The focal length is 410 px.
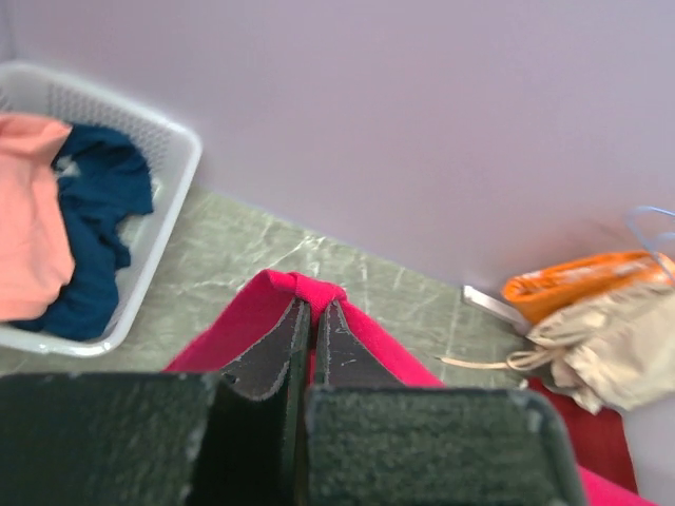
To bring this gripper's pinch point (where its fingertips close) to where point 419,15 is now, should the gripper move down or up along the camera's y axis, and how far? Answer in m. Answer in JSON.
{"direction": "up", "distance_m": 0.273}

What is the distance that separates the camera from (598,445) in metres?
0.78

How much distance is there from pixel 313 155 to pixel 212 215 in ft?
0.66

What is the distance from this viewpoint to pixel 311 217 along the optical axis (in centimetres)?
74.0

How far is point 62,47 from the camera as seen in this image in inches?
20.48

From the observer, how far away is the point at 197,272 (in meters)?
0.63

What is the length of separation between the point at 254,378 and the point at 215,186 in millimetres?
664

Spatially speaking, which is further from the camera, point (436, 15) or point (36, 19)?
point (36, 19)

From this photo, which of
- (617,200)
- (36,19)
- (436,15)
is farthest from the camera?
(617,200)

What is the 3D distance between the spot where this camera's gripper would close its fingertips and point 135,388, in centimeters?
11.7

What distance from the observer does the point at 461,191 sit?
0.64 metres

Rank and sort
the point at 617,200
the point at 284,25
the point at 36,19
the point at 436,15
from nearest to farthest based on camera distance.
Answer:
the point at 436,15 → the point at 284,25 → the point at 36,19 → the point at 617,200

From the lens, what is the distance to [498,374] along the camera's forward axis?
826 millimetres

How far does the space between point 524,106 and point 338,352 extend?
20.48 inches

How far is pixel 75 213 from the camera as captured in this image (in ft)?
1.66

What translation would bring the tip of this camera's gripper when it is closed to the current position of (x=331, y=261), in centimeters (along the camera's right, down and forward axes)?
(-0.2, -0.6, 60.4)

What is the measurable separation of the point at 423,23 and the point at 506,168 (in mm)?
248

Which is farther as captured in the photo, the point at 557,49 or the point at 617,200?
the point at 617,200

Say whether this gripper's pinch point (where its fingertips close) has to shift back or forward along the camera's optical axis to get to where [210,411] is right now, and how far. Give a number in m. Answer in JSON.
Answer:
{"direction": "back", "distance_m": 0.112}

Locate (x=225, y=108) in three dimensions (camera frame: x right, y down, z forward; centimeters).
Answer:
(-15.2, -20.3, 56.5)

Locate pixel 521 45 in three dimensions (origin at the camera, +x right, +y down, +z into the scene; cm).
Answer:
(20.3, -23.0, 44.8)

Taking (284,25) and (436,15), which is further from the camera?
(284,25)

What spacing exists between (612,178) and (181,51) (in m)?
0.61

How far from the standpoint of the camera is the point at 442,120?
540 mm

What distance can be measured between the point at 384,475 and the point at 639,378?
815mm

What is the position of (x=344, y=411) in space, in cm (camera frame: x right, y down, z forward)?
(0.1, 1.2, 3.2)

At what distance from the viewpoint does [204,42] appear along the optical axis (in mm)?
491
